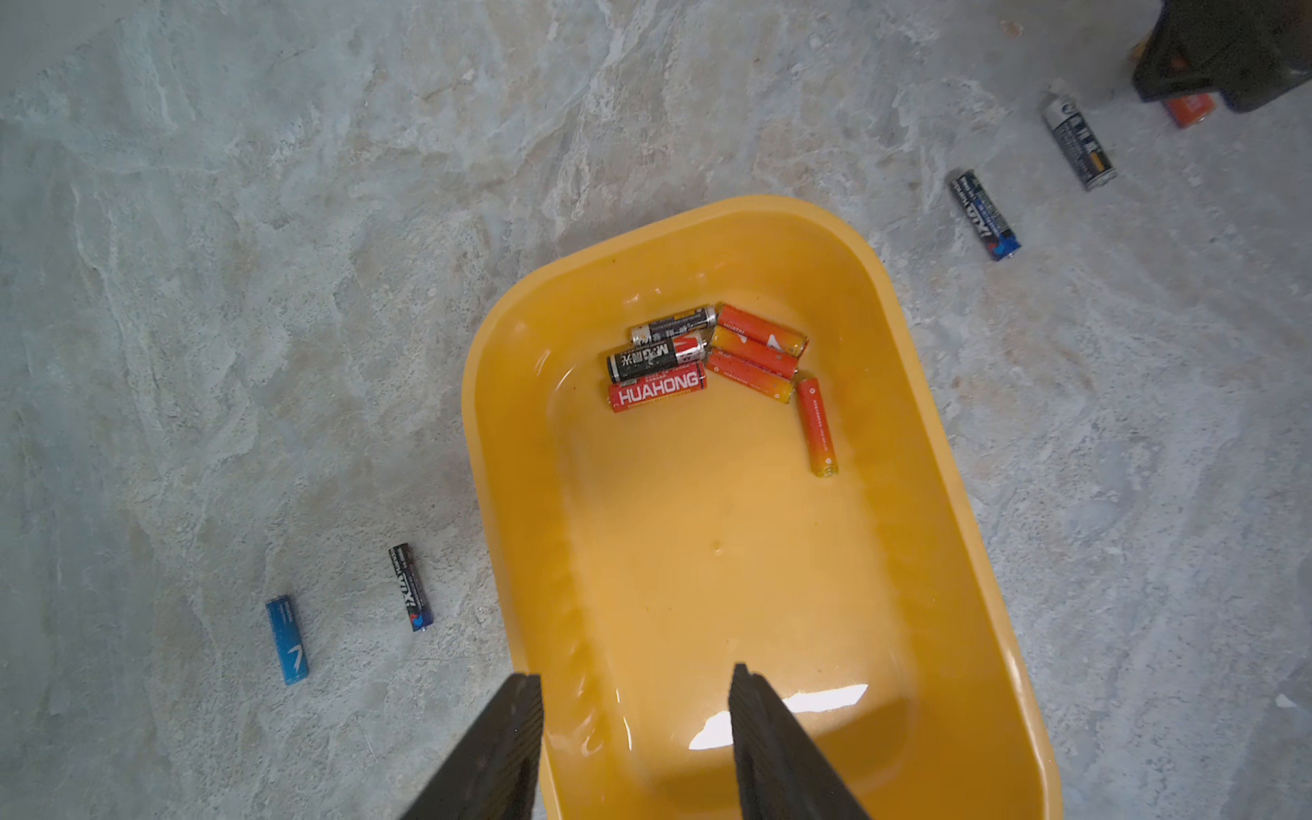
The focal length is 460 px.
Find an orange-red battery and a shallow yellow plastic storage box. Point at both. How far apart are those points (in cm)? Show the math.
Orange-red battery: at (721, 363), depth ~ 21.9 cm
Shallow yellow plastic storage box: at (680, 556), depth ~ 21.9 cm
Difference across the image ~ 8.8 cm
Depth difference = 21.9 - 21.9 = 0.0 cm
Distance = sqrt(difference across the image**2 + depth difference**2) = sqrt(8.8**2 + 0.0**2) = 8.8 cm
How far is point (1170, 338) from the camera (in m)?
0.203
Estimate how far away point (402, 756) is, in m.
0.233
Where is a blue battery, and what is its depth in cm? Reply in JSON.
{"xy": [280, 607], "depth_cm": 24.1}
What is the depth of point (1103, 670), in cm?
19.5
